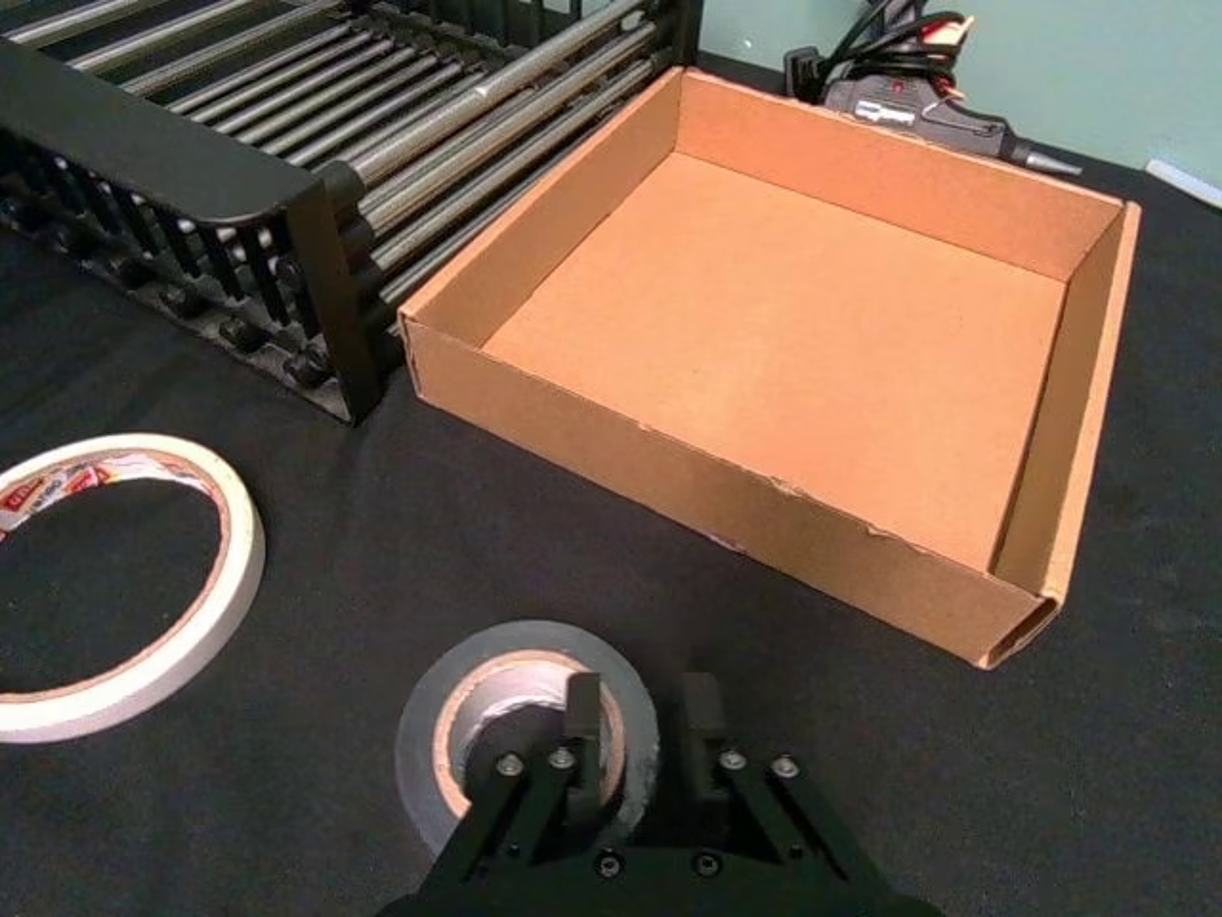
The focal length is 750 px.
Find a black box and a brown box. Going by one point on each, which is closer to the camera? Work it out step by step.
Black box: at (174, 161), depth ~ 19.4 cm
Brown box: at (707, 505), depth ~ 22.2 cm
Compare the depths: 19.4 < 22.2
Closer to the camera: black box
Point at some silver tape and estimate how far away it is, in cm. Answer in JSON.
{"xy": [424, 734], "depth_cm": 17.9}
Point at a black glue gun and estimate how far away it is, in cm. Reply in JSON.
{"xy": [917, 98], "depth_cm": 35.1}
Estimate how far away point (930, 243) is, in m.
0.33
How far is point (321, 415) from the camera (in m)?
0.26
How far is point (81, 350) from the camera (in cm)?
27.5
